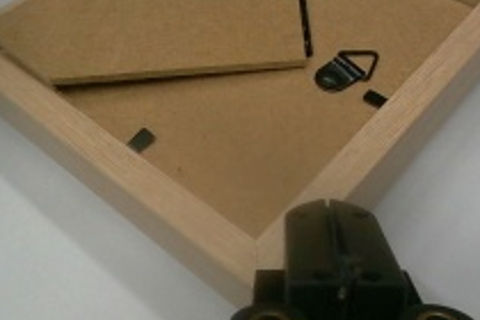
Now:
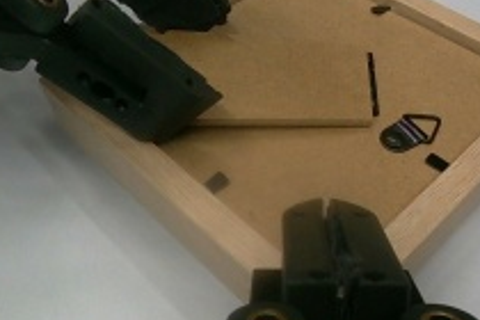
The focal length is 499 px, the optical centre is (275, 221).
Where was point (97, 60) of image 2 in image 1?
moved
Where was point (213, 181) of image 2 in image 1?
[138, 139]
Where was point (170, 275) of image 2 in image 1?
[109, 243]
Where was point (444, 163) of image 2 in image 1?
[382, 99]
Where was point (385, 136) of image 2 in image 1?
[320, 76]
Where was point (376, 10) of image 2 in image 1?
out of view
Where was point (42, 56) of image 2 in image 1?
moved
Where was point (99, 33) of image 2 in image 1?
moved
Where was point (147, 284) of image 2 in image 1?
[86, 255]
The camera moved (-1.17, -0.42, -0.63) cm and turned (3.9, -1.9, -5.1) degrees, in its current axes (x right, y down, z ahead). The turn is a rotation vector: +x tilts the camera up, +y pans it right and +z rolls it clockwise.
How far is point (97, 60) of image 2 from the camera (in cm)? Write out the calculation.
Match in image 1: it moved, so can't triangulate
Depth ≈ 11.9 cm
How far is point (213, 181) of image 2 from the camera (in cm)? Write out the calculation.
Match in image 1: (138, 139)
Lens distortion: small
Corrected for the turn = (138, 139) rotated by (-3.9, 1.9, 5.1) degrees = (163, 163)
Shift in x = 163 - 213 = -50 px
Pixels from centre = 163 - 275 = -112 px
Depth = (focal length × move right - pixels from centre × move ahead) / shift = (499 × (-1.17) - (-112) × (-0.63)) / (-50) = (-583.83 - 70.56) / (-50) = -654.39 / (-50) = 13.1 cm
